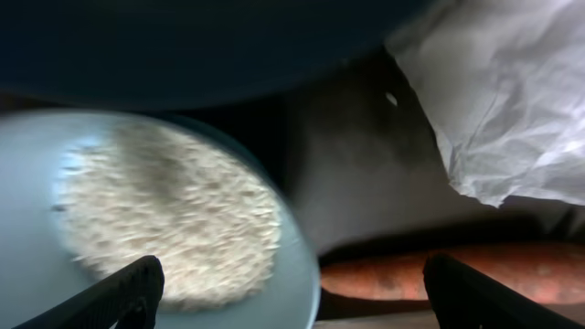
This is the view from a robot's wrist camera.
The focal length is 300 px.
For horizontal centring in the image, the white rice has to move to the right.
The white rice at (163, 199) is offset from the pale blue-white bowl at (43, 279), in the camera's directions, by 50 mm right, 33 mm up and 1 mm back.
